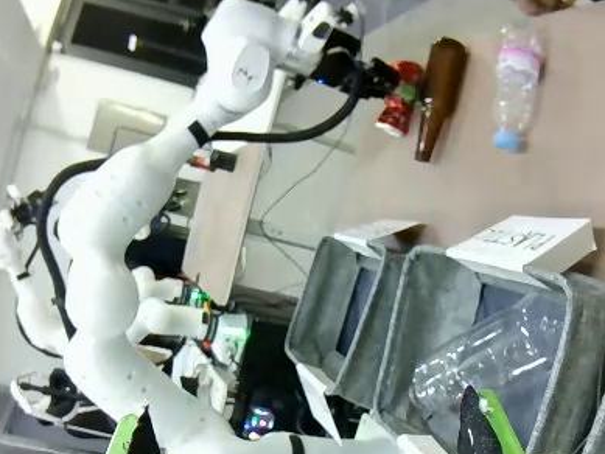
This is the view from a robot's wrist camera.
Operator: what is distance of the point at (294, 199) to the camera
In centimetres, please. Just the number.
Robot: 209
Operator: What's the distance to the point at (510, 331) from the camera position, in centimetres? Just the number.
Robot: 53
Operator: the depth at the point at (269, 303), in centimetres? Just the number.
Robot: 200
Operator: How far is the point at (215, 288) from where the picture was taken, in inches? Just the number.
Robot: 80
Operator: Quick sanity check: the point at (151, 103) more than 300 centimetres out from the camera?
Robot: yes
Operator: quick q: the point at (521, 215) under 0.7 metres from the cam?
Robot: yes
